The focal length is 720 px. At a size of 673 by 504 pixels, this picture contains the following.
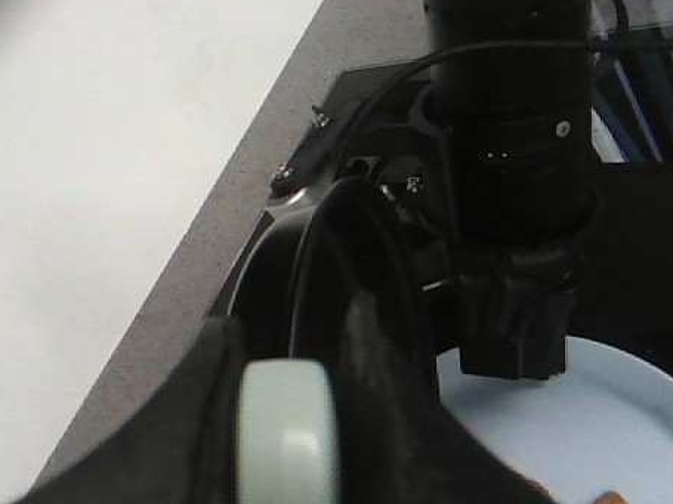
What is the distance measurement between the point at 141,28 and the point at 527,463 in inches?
19.99

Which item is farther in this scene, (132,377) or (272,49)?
(272,49)

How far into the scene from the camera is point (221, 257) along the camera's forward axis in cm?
67.1

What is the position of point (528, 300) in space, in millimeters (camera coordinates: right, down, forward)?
(70, 18, 271)

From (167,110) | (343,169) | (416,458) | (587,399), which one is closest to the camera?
(416,458)

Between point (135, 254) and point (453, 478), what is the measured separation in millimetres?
632

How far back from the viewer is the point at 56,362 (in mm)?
627

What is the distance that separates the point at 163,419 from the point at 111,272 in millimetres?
603

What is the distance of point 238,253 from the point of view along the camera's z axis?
2.157 feet

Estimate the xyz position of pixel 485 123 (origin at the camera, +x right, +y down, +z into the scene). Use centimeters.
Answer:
(5.4, -4.6, 26.1)

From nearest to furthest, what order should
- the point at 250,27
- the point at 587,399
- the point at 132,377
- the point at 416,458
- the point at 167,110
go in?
the point at 416,458 < the point at 587,399 < the point at 132,377 < the point at 167,110 < the point at 250,27

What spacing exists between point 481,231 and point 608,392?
0.118 meters

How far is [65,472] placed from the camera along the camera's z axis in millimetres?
72

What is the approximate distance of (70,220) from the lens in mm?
623

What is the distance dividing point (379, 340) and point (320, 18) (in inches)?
30.35

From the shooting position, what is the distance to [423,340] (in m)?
0.257

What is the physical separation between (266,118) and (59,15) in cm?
23.9

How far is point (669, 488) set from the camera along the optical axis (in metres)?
0.325

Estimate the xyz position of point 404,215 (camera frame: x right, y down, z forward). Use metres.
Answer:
(0.032, -0.017, 0.338)

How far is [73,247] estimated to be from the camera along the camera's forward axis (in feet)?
2.060

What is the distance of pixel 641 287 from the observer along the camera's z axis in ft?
1.358

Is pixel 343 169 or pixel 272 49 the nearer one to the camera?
pixel 343 169

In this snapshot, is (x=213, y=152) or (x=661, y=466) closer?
(x=661, y=466)
